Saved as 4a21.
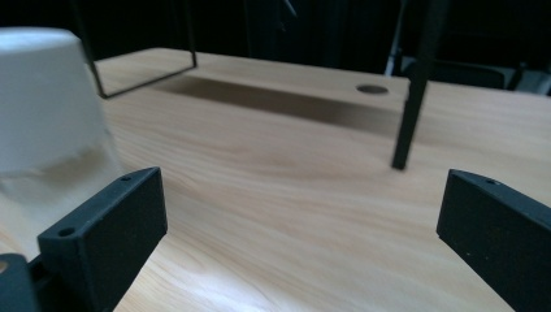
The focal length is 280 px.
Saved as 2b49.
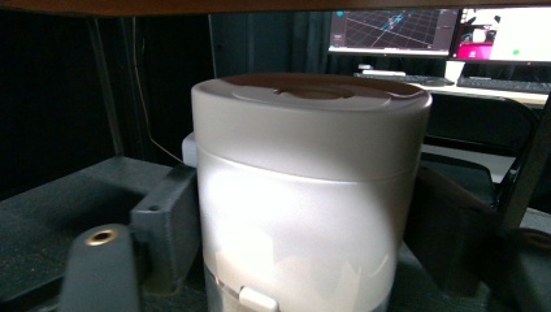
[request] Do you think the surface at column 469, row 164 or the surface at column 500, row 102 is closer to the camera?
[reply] surface at column 500, row 102
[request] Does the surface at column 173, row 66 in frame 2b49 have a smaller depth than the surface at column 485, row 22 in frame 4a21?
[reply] Nope.
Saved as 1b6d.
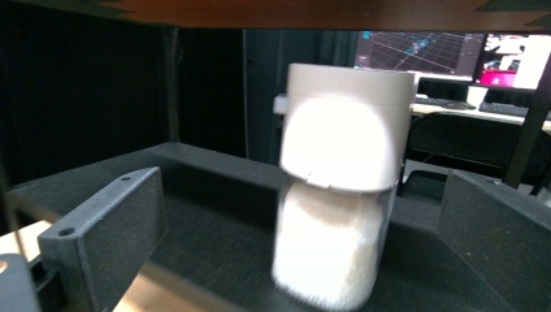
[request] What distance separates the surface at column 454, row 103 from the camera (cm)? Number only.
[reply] 123.5
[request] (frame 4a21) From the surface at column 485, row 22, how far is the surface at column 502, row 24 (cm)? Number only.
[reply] 5.3
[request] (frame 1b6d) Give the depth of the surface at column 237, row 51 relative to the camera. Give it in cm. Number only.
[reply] 121.5
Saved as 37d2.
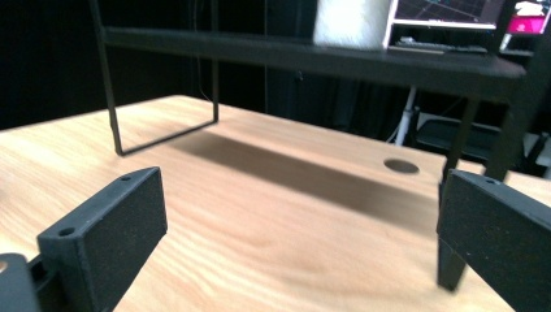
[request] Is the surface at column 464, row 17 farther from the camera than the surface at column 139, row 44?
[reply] Yep.
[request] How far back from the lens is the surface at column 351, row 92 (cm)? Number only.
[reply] 179.0
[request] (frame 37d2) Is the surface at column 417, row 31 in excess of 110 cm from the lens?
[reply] Yep.
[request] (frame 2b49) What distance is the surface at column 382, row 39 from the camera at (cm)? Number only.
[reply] 141.2
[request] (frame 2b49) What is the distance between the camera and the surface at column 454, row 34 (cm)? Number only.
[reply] 130.8
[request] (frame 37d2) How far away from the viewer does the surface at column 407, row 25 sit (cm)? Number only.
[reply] 150.8
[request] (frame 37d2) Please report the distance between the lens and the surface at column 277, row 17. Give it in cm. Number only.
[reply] 137.1
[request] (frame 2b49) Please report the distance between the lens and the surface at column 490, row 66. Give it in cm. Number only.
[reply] 130.1
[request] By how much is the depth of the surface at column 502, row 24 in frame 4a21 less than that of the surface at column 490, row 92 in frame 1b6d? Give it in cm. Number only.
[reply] 41.5
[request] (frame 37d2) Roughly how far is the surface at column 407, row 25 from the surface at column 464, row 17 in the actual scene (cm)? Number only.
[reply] 25.7
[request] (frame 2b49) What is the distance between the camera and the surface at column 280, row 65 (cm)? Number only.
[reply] 176.0
